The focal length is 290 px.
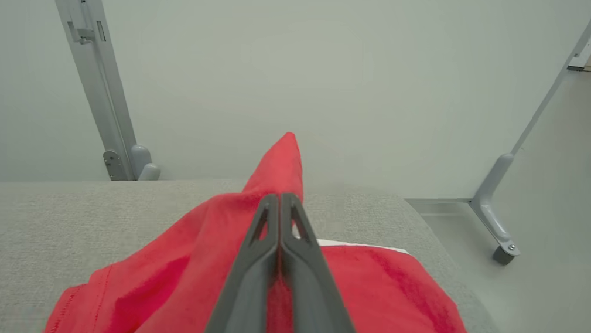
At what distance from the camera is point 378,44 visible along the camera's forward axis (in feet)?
2.03

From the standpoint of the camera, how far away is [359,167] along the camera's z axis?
798 millimetres

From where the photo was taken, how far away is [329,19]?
1.882 feet

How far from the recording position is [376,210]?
38.3 centimetres

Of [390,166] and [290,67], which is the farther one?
[390,166]

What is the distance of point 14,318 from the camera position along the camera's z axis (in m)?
0.20

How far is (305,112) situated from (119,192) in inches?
17.48

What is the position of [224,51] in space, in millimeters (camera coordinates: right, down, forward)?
(-143, -229, 572)

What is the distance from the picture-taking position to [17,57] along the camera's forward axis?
49.2 cm

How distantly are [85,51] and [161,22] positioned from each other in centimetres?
16.0

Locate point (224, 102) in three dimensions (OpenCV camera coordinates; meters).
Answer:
(-0.158, -0.142, 0.630)

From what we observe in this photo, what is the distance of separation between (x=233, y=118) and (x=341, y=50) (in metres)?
0.27

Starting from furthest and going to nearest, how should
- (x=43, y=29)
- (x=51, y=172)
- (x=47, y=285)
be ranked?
(x=51, y=172), (x=43, y=29), (x=47, y=285)

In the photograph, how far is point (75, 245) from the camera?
26.1 cm

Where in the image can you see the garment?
[146, 296]

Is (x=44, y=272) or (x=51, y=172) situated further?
(x=51, y=172)

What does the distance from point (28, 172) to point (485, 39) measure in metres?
1.08

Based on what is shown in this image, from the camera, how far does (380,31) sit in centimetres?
60.2
